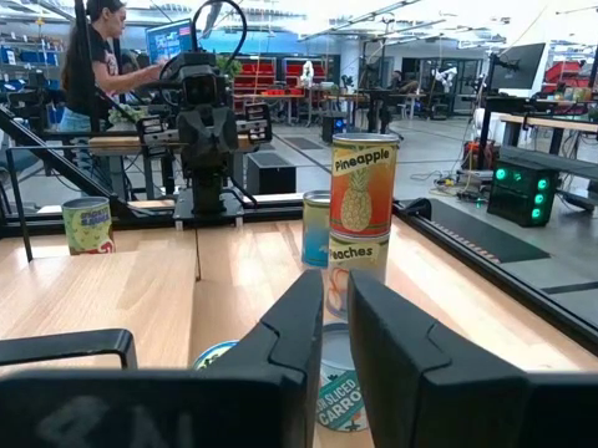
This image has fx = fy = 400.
Q1. Using the camera on my hand, how far up or down is the carrot can near (335, 386) from where I point?
A: down 15.1 cm
B: up 15.1 cm
A1. A

Q2. How far in front of the tool tip does the carrot can near (335, 386) sit along the approach axis, ignoring sideways offset?
A: 12.8 cm
B: 7.3 cm
C: 39.2 cm
D: 22.4 cm
A2. A

